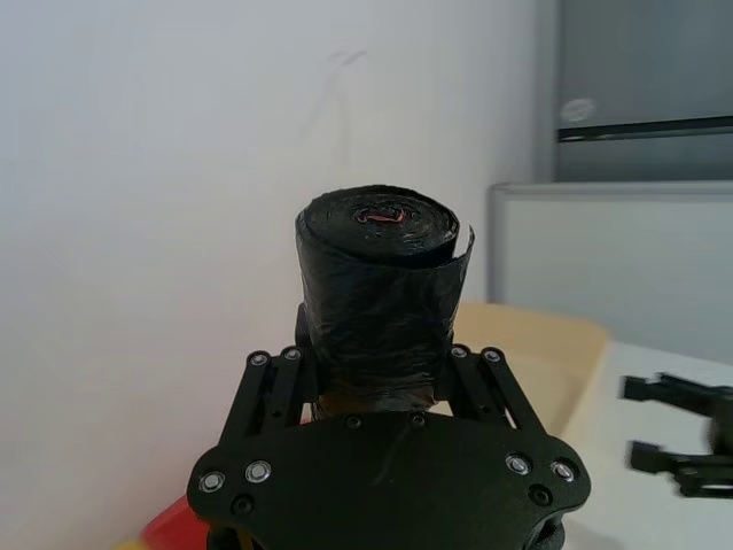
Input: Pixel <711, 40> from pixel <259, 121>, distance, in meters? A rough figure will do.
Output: 0.98 meters.
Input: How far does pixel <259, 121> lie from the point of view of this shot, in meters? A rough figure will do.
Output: 0.42 meters.
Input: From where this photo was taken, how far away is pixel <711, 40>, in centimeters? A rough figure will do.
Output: 90 centimeters.
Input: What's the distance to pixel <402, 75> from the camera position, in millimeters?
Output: 560 millimeters.
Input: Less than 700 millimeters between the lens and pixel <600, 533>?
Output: Yep.
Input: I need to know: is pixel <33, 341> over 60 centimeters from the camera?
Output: Nope.
